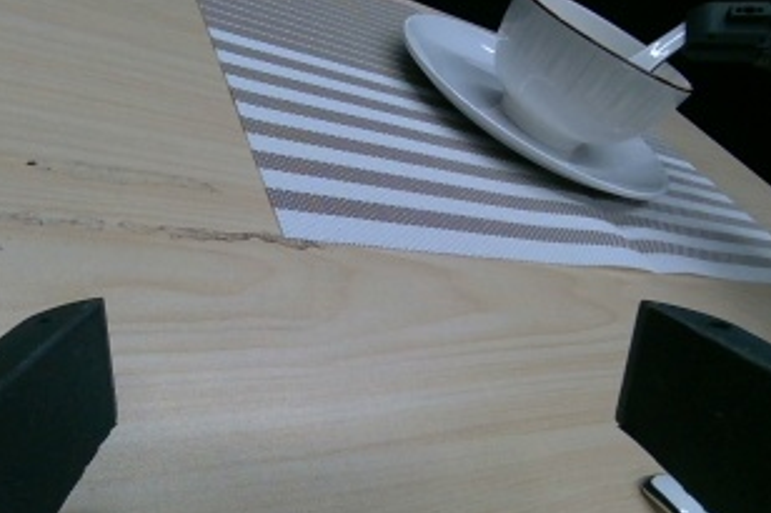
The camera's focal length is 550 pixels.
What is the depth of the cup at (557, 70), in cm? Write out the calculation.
Physical size: about 10.1 cm
Edge pixels: (499, 31), (646, 130)
Size in pixels = sqrt((646 - 499)^2 + (130 - 31)^2) = 177 px
Depth = focal length * physical size / size in pixels = 550 * 10.1 / 177 = 31.4 cm
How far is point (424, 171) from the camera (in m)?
0.258
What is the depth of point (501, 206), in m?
0.267
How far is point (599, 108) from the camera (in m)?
0.296
